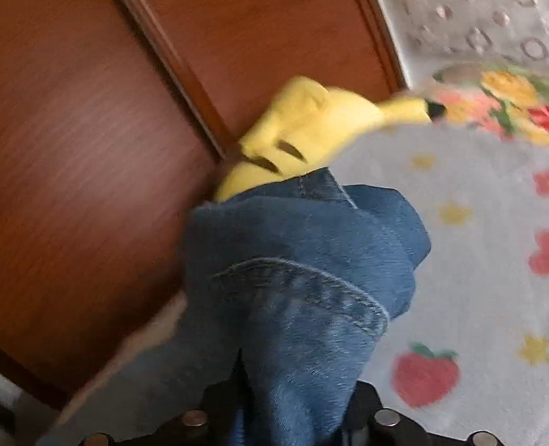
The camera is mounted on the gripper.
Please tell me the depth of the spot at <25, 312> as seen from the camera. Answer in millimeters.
545 millimeters.
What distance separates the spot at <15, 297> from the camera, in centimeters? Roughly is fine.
53 centimeters.
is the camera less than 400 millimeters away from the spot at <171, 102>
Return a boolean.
False
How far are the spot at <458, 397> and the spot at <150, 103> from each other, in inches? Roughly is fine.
28 inches.
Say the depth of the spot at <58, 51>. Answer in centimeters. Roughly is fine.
49 centimeters.
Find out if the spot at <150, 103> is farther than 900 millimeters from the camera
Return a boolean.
False
